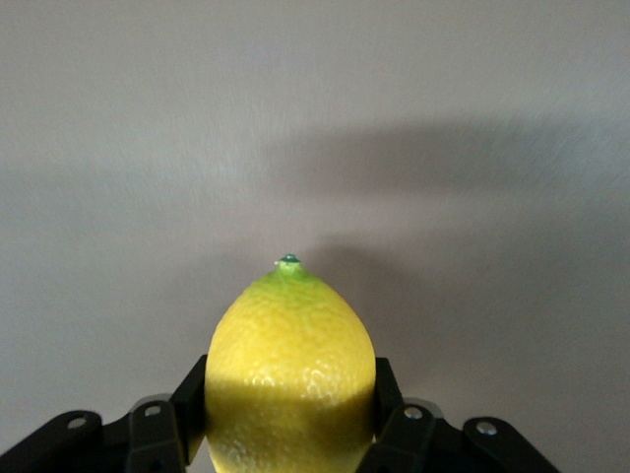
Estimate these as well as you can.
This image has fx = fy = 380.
Question: Camera-to-lemon at <288, 374> range?
A) 9.2 inches
B) 4.5 inches
Answer: B

Question: Check whether the distance from the camera to the surface at <81, 110> is below 20 inches.
A) No
B) Yes
Answer: B

Question: Camera-to-surface at <402, 243> range?
A) 7.1 inches
B) 2.7 inches
C) 4.4 inches
D) 11.4 inches
Answer: A

Question: What depth would a depth sensor at the camera report for the surface at <198, 366>?
A) 3.0 inches
B) 5.7 inches
C) 0.8 inches
D) 1.5 inches
Answer: B

Question: please estimate depth for the surface at <40, 74>
A) 6.9 inches
B) 14.1 inches
Answer: A

Question: I want to know how far the surface at <615, 194> is from the camera.
A) 12.8 inches
B) 6.7 inches
C) 3.5 inches
D) 24.6 inches
Answer: B

Question: Tell me the distance from the camera to the surface at <213, 165>.
A) 7.0 inches
B) 14.3 inches
C) 29.0 inches
Answer: A

Question: How far away from the viewer does the surface at <533, 227> sit?
A) 12.1 inches
B) 6.9 inches
Answer: B

